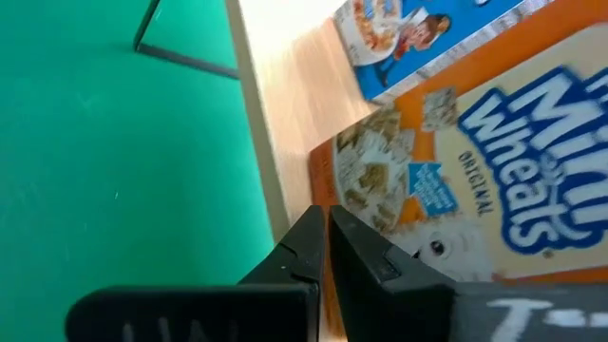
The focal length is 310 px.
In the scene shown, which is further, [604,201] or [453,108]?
[453,108]

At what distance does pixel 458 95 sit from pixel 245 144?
24.8cm

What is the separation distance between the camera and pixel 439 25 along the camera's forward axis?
161 millimetres

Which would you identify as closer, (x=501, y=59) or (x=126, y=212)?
(x=501, y=59)

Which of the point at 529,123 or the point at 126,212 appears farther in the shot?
the point at 126,212

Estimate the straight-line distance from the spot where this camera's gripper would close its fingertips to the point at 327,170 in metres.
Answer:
0.03

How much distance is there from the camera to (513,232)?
7.8 cm

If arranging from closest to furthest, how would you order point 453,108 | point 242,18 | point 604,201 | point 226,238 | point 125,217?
point 604,201, point 453,108, point 242,18, point 125,217, point 226,238

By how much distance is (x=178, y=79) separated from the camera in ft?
0.95

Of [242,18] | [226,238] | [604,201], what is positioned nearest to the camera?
[604,201]

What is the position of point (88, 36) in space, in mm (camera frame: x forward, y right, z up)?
(245, -171, 106)

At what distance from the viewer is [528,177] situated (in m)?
0.08

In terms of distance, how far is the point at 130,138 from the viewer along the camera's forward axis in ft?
0.78

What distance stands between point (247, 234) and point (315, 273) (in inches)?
8.86

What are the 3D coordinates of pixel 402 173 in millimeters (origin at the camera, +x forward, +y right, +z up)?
(101, 33, -2)

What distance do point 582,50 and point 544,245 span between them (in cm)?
4.6

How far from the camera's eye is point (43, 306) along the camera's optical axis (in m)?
0.17

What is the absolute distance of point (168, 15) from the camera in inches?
12.20

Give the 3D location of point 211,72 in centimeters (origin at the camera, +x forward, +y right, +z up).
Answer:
(32.1, -9.5, 10.0)

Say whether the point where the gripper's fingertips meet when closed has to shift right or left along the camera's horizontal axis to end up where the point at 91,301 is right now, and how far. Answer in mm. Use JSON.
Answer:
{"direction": "left", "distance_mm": 34}

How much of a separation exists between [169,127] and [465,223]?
245mm

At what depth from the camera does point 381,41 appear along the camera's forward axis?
7.27 inches

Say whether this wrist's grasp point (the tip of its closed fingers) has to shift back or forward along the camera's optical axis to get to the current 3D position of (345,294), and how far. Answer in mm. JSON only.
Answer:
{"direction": "back", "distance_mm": 28}

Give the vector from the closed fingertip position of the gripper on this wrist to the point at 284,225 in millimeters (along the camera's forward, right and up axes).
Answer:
(8, -17, -3)

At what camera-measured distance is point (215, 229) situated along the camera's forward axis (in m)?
0.26

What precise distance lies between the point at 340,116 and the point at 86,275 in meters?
0.18

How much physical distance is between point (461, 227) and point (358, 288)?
38mm
